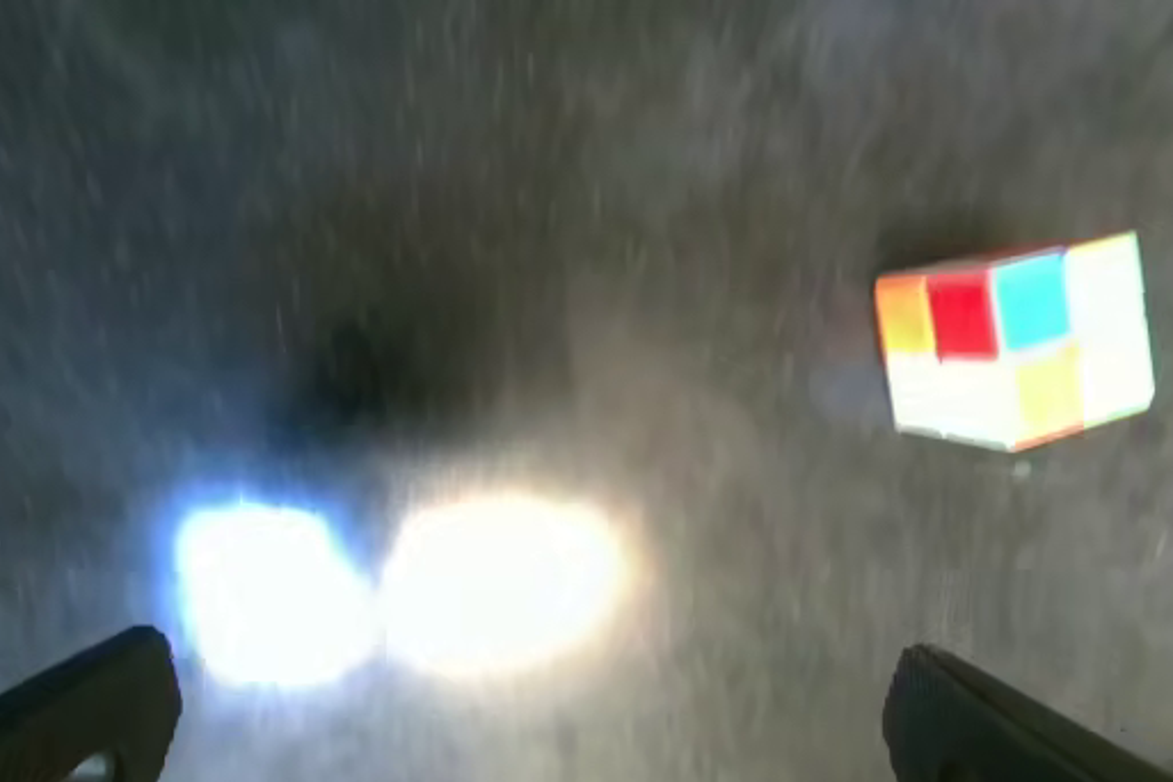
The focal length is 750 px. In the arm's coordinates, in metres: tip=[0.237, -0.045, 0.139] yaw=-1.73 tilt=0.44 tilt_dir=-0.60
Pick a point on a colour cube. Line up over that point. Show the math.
Colour cube: at (1016, 334)
Where the gripper would land: (450, 474)
Offset right in the image ≈ 0.152 m
Offset up in the image ≈ 0.047 m
Image right, in the arm's axes = (cos(yaw), sin(yaw)) = (cos(-1.73), sin(-1.73)) = (-0.159, -0.987)
Image up, in the arm's axes = (-sin(yaw), cos(yaw)) = (0.987, -0.159)
Move = offset right * image right + offset up * image up = 0.152 * (-0.159, -0.987) + 0.047 * (0.987, -0.159) = (0.022, -0.157) m
Goal = tip + move = (0.237, -0.045) + (0.022, -0.157) = (0.259, -0.202) m
Length of the move = sqrt(0.022^2 + (-0.157)^2) = 0.159 m
Lined up before moving (within 0.02 m)? 0.159 >= 0.02, so no
